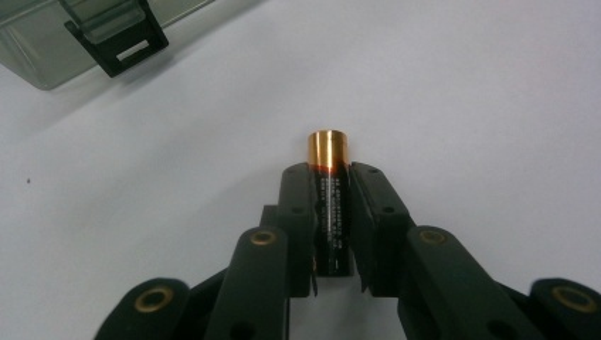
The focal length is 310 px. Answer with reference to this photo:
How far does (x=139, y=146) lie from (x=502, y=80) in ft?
0.521

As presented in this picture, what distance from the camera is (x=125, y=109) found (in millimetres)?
123

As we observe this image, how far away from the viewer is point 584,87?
140 millimetres

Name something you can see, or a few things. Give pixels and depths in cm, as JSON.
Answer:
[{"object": "battery", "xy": [329, 191], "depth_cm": 9.5}]

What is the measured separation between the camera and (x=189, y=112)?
0.125 m

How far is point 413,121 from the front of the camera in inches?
5.11

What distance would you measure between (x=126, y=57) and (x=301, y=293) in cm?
10.9

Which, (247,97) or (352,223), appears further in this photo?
(247,97)

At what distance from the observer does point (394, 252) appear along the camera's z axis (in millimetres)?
74

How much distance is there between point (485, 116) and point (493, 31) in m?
0.047

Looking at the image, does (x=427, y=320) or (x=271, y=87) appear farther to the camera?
(x=271, y=87)

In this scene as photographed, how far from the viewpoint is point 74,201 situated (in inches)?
4.40

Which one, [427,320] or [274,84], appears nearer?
[427,320]

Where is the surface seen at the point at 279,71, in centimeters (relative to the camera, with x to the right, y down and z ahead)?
(-0.9, -4.3, 13.3)

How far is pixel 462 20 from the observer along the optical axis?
0.147m

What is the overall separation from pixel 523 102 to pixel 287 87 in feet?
0.346

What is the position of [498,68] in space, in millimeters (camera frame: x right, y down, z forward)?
(91, -47, 140)

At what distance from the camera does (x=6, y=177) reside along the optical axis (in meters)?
0.113
